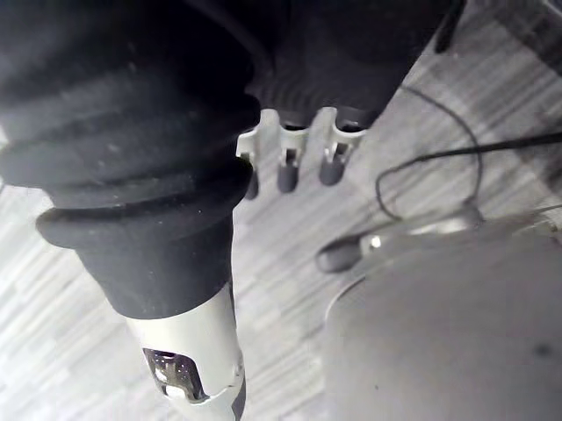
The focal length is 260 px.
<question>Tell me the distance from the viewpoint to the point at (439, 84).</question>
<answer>The depth is 0.555 m.</answer>
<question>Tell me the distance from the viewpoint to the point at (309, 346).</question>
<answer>The depth is 0.592 m.</answer>
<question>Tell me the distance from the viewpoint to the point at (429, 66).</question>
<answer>The depth is 0.562 m.</answer>
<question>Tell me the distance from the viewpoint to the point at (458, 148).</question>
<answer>The depth is 0.541 m.</answer>
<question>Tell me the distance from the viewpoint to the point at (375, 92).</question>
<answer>The depth is 0.104 m.</answer>
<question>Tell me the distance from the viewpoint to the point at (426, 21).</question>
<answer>The depth is 0.075 m.</answer>
